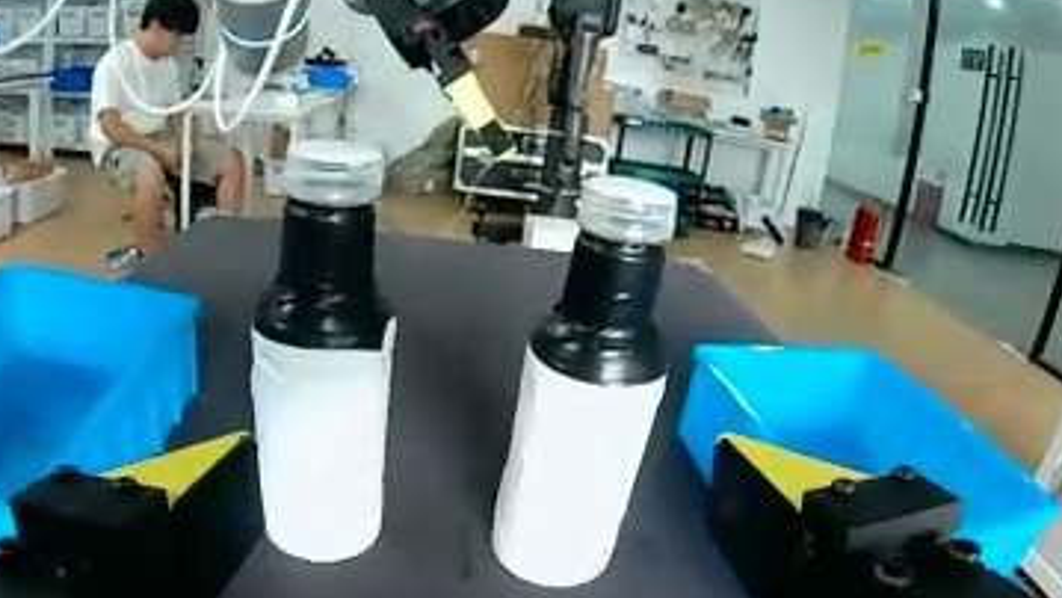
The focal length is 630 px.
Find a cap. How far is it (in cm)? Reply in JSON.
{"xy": [622, 208], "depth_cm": 23.8}
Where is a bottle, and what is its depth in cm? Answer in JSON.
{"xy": [596, 350], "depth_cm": 24.7}
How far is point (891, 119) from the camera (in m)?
3.962
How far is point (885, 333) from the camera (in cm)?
272.3
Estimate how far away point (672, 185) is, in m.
4.225
